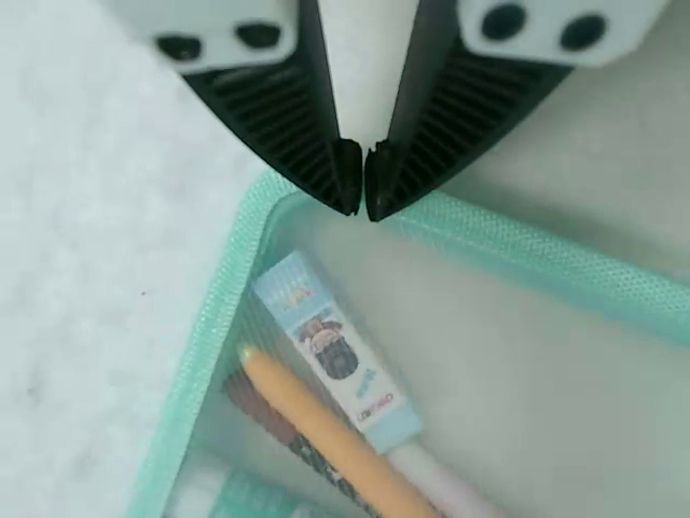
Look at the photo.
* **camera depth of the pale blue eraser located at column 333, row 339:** 14.4cm
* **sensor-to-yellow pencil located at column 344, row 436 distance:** 15.2cm
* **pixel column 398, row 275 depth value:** 15.2cm
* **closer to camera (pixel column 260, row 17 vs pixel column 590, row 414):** pixel column 260, row 17
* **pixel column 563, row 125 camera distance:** 14.4cm
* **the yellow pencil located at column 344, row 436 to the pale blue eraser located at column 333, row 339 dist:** 3.3cm
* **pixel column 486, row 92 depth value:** 9.0cm
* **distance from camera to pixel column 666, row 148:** 14.3cm
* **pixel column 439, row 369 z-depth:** 15.5cm
